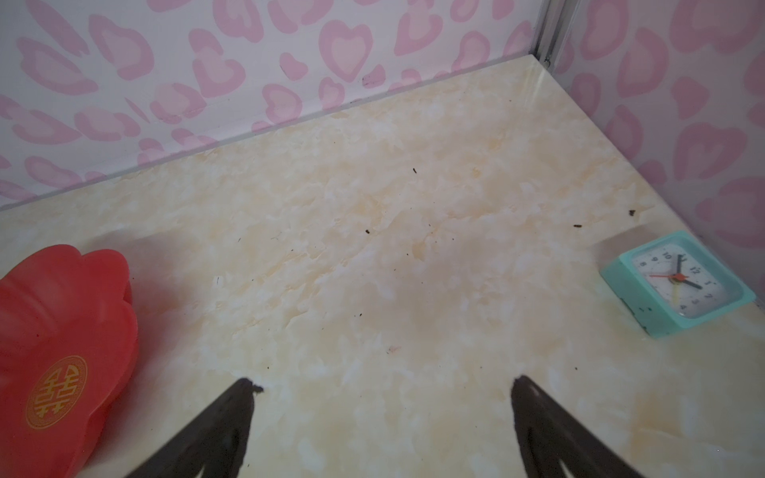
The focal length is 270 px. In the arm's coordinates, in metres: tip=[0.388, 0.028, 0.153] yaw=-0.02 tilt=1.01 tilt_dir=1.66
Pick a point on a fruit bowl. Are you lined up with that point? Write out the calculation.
Fruit bowl: pixel (67, 316)
Spot straight below the gripper: (408, 402)
Error right in the picture ≈ -0.368 m
Error up in the picture ≈ 0.080 m
Picture right, in the arm's axes = (cos(yaw), sin(yaw)) = (cos(-0.02), sin(-0.02)) = (1.000, -0.020)
Picture up, in the arm's axes = (-sin(yaw), cos(yaw)) = (0.020, 1.000)
Move = error right × picture right + error up × picture up = -0.368 × (1.000, -0.020) + 0.080 × (0.020, 1.000) = (-0.366, 0.087) m
Target = tip + move = (0.388, 0.028) + (-0.366, 0.087) = (0.022, 0.115) m
Distance to move = √((-0.366)² + 0.087²) = 0.376 m
Lined up (within 0.02 m)? 0.376 ≥ 0.02, so no
